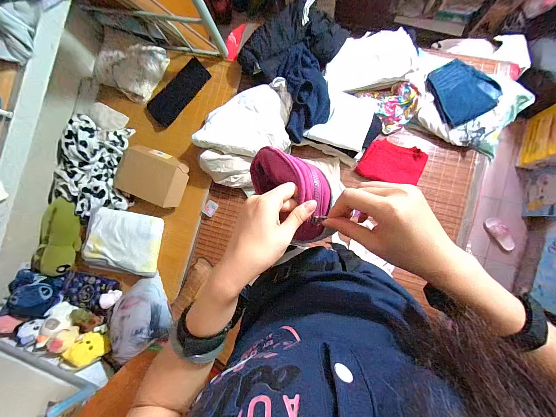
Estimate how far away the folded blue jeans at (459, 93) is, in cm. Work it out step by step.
Edges: (440, 117), (500, 86)
Physical size ≈ 32.9 cm
Apparent size = sqrt((500 - 440)^2 + (117 - 86)^2) = 68 px
Focal length ≈ 240 px
Depth = focal length * physical size / apparent size = 240 * 32.9 / 68 = 116.1 cm
